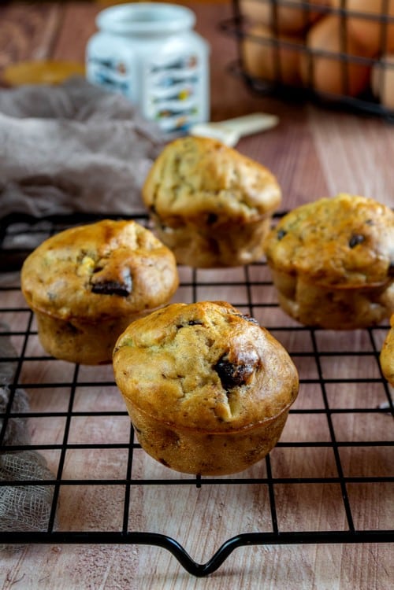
Could you tell me how far apart the white utensil @ (235,127) and the golden brown muffin @ (205,386) really are?
About 31.8 cm, straight-line.
Looking at this photo, what's the depth of the brown egg @ (334,62)?
That's 76.6 cm.
What's the depth to the golden brown muffin @ (205,386)?
It's about 50.2 cm away.
Measure the brown egg @ (334,62) to pixel (258,293), straight line.
The distance is about 21.3 cm.
Using depth, how far is pixel (245,215) from pixel (298,194)?
They're about 10.5 cm apart.
Could you estimate how far the white utensil @ (235,127) is from the camera?
Maybe 77.9 cm.
Find the depth of pixel (258,293).
It's 63.1 cm away.
How far back from the lens is pixel (245,215)?
Somewhere near 61.5 cm.
